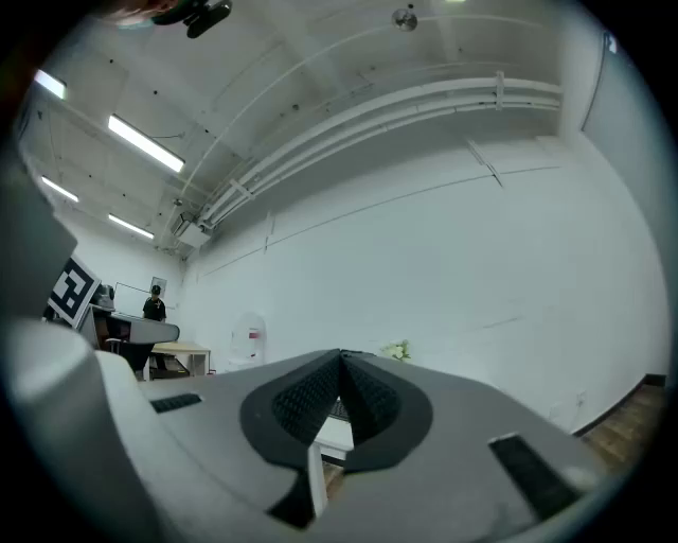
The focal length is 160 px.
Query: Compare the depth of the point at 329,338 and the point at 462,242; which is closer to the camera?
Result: The point at 462,242.
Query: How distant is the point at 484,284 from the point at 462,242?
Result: 31.9 cm.
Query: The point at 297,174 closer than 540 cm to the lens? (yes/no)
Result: Yes.
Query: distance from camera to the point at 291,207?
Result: 197.2 cm.
